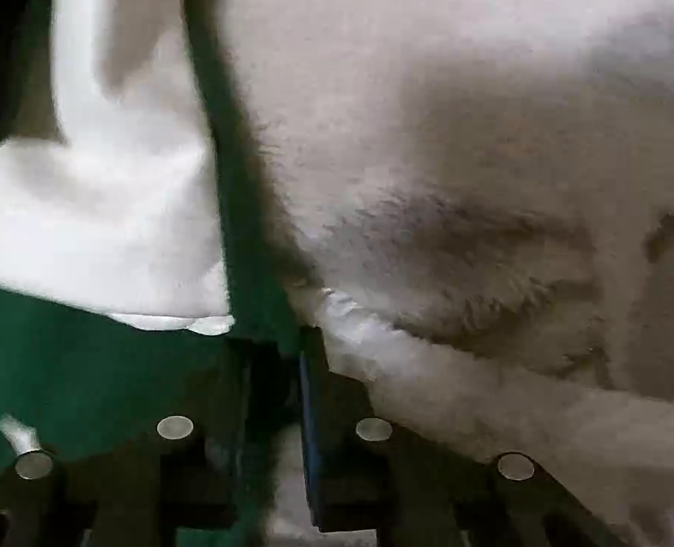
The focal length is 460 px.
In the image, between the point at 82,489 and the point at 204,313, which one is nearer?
the point at 82,489

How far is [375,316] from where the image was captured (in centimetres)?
13.4

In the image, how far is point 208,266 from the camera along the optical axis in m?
0.13

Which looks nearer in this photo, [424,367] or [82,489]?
[82,489]

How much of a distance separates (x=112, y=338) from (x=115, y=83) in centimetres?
8.6

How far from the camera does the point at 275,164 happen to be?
0.13 metres

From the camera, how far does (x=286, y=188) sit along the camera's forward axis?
0.425ft

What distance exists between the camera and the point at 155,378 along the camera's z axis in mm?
145

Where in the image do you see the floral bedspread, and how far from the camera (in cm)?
(542, 11), 10.0 cm

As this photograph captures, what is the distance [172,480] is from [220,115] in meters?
0.10

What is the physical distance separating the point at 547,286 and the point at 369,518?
7.9 centimetres

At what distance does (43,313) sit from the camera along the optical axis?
15.3cm

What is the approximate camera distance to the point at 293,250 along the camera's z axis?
5.27 inches

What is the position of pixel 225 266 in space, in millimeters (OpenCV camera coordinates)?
(-31, -2, 129)

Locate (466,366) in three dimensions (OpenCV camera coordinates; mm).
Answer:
(37, 27, 130)

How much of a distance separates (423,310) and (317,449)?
0.06m

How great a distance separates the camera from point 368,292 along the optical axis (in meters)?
0.13
